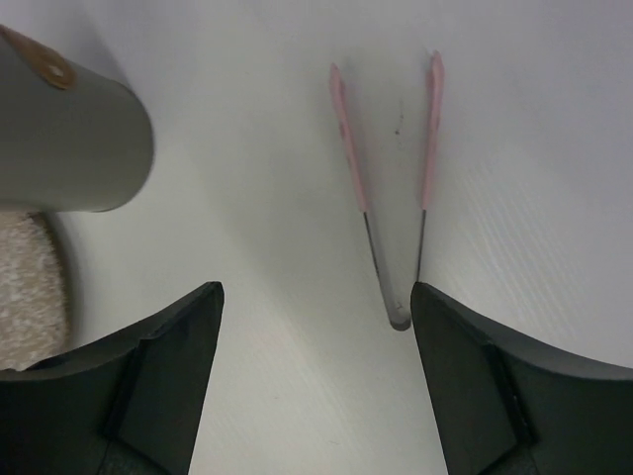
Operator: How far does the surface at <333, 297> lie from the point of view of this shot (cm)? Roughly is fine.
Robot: 28 cm from the camera.
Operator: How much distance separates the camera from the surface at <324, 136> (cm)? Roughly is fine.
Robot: Around 27 cm.
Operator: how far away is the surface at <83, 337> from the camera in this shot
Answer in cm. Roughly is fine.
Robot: It's about 32 cm away.
